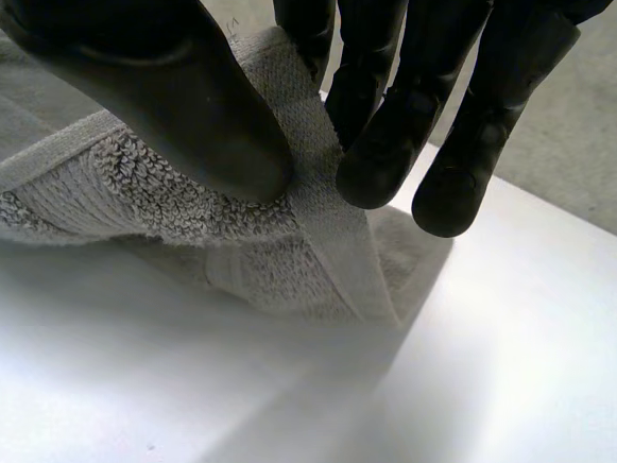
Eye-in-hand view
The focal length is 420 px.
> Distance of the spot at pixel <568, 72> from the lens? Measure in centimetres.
55.1 centimetres.
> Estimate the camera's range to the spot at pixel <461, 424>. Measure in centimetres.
23.4 centimetres.
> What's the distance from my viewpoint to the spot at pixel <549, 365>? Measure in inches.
11.7 inches.
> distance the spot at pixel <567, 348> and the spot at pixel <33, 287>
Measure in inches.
14.6 inches.
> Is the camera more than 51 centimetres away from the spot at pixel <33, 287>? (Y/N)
N.
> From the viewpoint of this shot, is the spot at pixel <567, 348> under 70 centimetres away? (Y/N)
Y.
